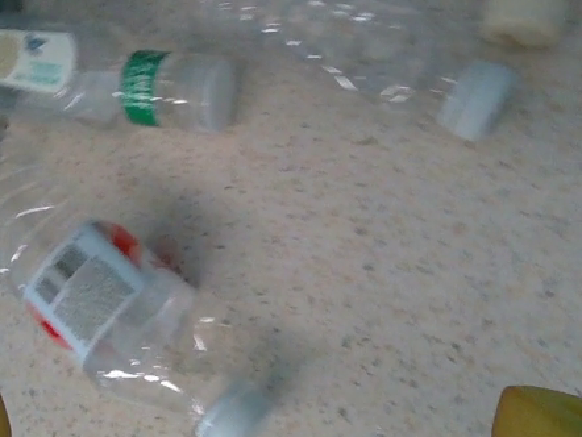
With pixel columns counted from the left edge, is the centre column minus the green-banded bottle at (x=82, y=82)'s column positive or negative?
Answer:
Positive
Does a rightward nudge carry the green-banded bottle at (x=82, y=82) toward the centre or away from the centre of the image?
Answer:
Toward the centre
